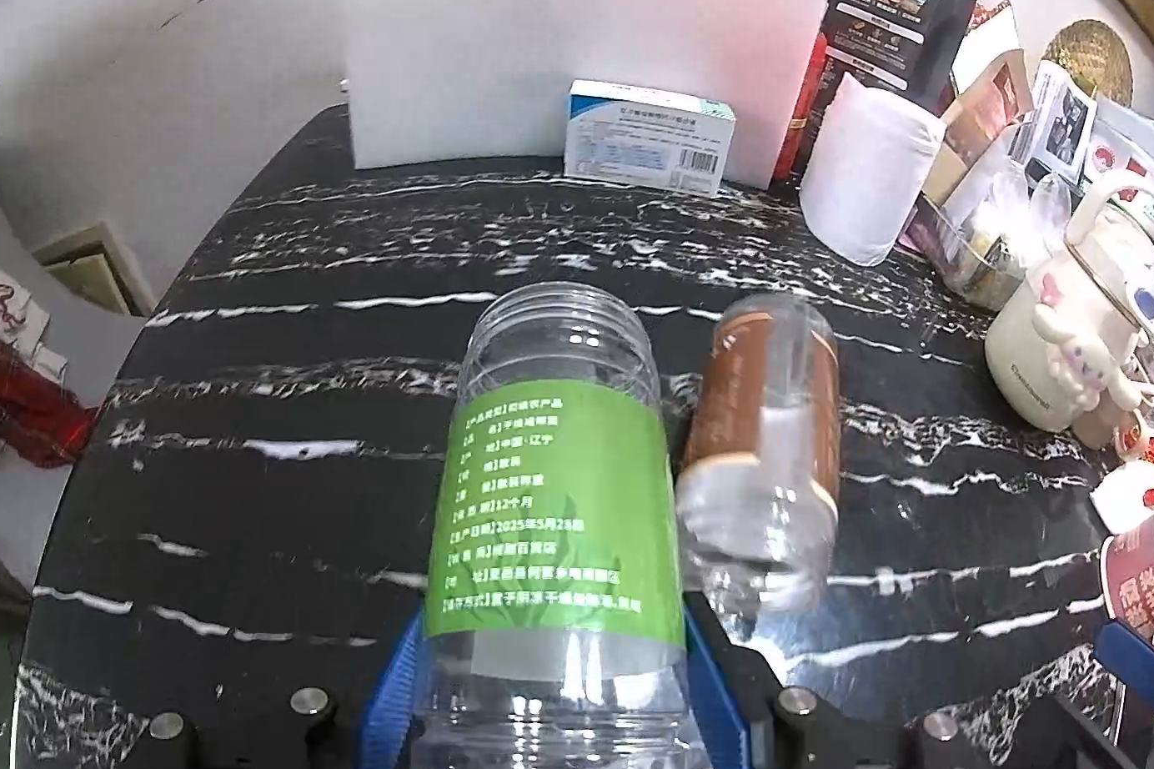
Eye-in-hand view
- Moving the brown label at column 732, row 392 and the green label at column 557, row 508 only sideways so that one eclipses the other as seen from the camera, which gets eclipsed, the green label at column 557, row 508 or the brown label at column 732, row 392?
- The brown label
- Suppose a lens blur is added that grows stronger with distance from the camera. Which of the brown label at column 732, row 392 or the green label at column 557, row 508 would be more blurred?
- The brown label
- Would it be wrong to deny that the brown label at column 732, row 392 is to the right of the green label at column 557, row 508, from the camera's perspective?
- Yes
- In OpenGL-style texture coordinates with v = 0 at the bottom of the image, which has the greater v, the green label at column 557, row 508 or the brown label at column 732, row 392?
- The brown label
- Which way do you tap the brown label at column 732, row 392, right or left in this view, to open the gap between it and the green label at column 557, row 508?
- Right
